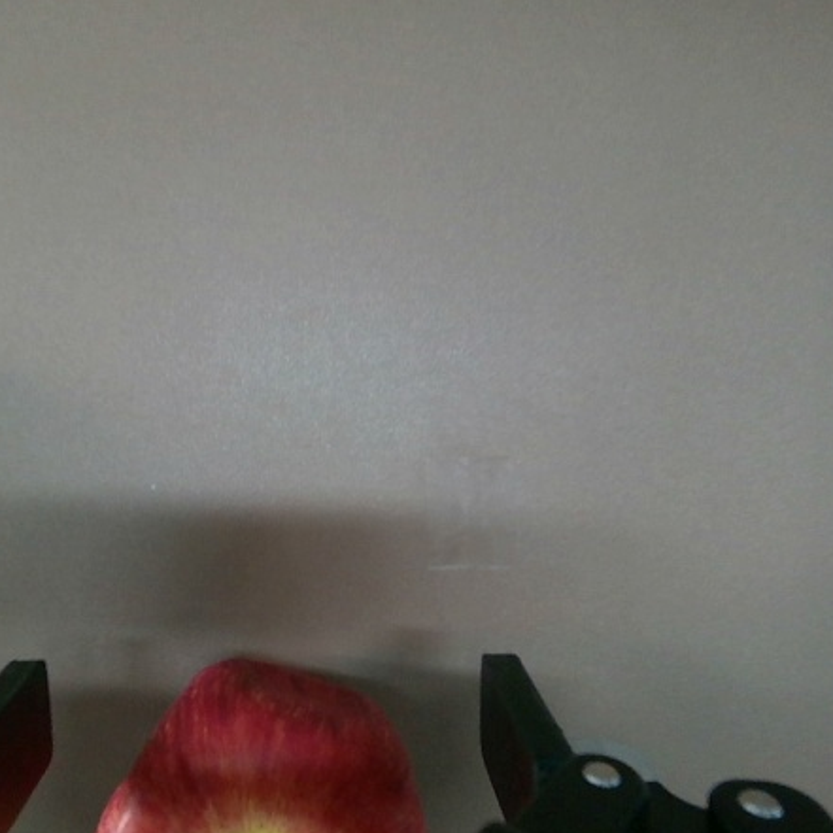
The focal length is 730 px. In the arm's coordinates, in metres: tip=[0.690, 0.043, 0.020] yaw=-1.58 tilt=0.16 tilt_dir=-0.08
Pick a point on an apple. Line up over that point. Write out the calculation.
Apple: at (263, 767)
Spot straight below the gripper: (269, 674)
Gap right in the picture ≈ -0.001 m
Gap up in the picture ≈ -0.011 m
Picture right, in the arm's axes = (cos(yaw), sin(yaw)) = (cos(-1.58), sin(-1.58)) = (-0.009, -1.000)
Picture up, in the arm's axes = (-sin(yaw), cos(yaw)) = (1.000, -0.009)
Move = gap right × picture right + gap up × picture up = -0.001 × (-0.009, -1.000) + (-0.011) × (1.000, -0.009) = (-0.011, 0.001) m
Target = tip + move = (0.690, 0.043) + (-0.011, 0.001) = (0.679, 0.044) m
Distance to move = √((-0.011)² + 0.001²) = 0.011 m
Lined up already (within 0.02 m)? 0.011 < 0.02, so yes
